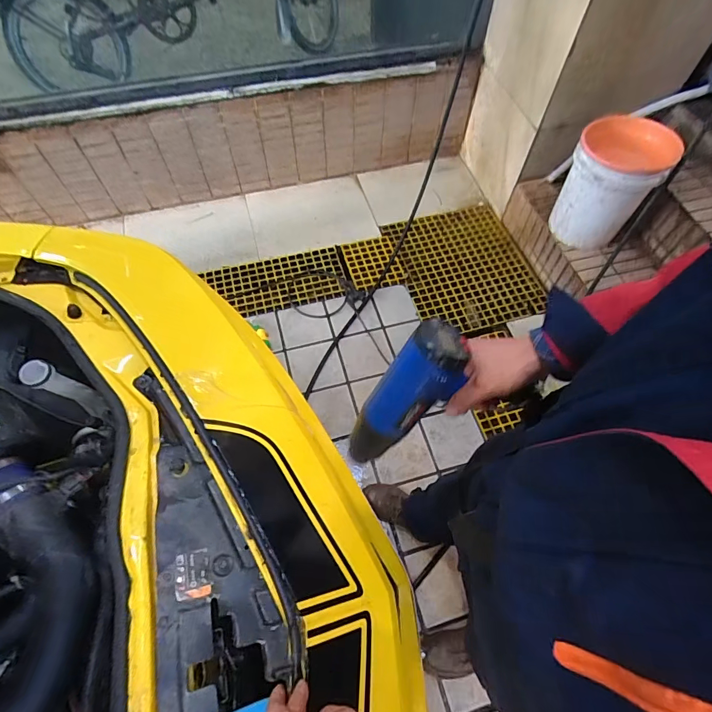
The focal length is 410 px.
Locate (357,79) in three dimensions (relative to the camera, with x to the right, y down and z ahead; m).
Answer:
(0.008, -1.237, 1.849)

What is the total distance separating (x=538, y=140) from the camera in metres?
1.655

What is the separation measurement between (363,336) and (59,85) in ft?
5.856

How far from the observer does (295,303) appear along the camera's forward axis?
72.16 inches

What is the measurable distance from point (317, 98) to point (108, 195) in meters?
1.149

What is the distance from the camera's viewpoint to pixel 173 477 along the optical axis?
0.648 meters

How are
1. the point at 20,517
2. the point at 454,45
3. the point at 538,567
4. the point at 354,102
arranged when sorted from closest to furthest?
the point at 538,567 → the point at 20,517 → the point at 454,45 → the point at 354,102

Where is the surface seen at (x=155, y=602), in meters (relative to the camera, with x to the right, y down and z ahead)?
(-0.264, 0.326, 0.546)

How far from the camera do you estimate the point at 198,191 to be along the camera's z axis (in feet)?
7.198

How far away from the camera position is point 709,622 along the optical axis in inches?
6.83

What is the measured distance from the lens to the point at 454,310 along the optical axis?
1815 mm

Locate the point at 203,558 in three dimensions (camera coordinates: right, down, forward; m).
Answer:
(-0.216, 0.287, 0.586)

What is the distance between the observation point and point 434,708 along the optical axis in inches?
45.47

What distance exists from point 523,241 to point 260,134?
1.353 metres

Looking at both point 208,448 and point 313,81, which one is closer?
point 208,448

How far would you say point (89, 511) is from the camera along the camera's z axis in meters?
0.874

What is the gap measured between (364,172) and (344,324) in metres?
0.962

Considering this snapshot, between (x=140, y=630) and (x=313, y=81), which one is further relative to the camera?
(x=313, y=81)

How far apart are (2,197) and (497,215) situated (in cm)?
234.9

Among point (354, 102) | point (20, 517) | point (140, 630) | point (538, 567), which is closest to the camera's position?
point (538, 567)

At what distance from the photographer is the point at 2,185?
6.222ft

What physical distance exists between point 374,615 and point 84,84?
2374mm

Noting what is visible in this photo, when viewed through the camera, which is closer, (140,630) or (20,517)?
(140,630)
